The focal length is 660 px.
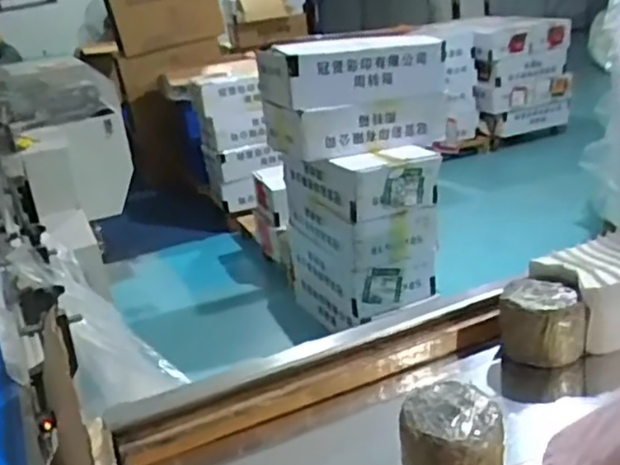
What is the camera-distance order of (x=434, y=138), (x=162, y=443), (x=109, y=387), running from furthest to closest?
(x=434, y=138), (x=109, y=387), (x=162, y=443)

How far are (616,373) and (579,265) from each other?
0.438 feet

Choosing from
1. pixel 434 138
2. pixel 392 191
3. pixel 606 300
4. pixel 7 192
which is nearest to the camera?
pixel 606 300

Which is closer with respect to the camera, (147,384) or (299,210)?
(147,384)

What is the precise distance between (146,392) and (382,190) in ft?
4.009

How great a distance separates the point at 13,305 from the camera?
1.214 m

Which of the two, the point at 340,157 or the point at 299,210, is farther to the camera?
the point at 299,210

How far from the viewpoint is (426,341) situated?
0.806m

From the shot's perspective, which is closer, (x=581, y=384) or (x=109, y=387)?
(x=581, y=384)

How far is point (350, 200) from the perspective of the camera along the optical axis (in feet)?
7.604

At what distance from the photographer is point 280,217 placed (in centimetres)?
294.7

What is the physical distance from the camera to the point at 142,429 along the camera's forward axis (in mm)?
682

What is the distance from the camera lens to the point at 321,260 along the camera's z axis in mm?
2576

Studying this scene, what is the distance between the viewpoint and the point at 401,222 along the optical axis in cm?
235.7

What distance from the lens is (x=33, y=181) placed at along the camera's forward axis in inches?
102.56

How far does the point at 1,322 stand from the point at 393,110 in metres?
1.834

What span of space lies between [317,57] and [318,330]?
3.737 feet

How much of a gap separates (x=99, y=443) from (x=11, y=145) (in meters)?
2.172

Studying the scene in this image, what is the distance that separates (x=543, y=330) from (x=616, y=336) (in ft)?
0.306

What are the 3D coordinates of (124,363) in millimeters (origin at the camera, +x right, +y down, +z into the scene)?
(-381, 268, 1333)

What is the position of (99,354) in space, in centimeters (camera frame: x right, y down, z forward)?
(-42.0, 24.2, 129.1)

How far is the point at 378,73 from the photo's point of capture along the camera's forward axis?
235.9 cm

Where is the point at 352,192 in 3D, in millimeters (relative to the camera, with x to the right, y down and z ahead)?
(147, -140, 2310)
